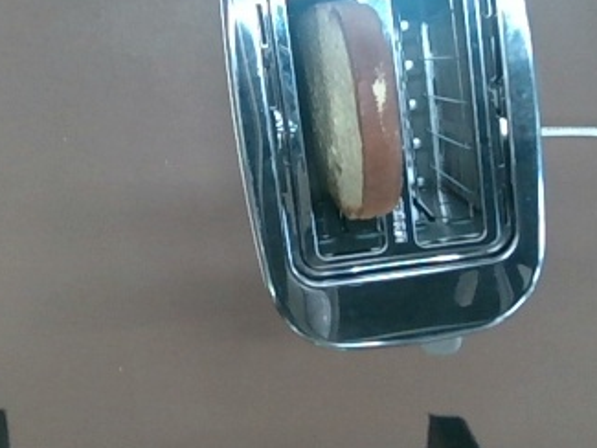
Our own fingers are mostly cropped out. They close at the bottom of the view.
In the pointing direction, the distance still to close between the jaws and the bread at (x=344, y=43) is 16 centimetres.
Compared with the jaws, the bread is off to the right.
